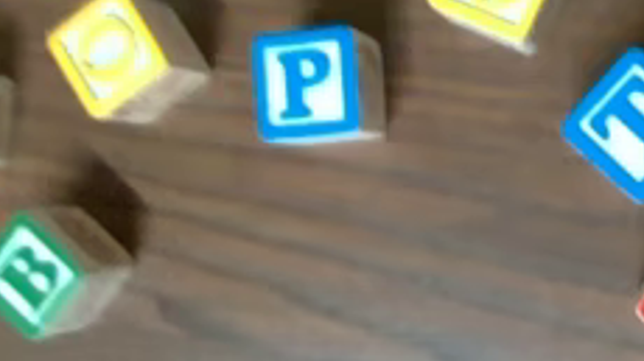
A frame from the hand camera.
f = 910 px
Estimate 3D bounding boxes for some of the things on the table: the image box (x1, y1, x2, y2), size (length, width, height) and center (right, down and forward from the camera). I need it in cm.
1. wooden letter block: [252, 25, 386, 146], [3.2, 3.1, 3.0], [0.2, -2.6, 27.3] cm

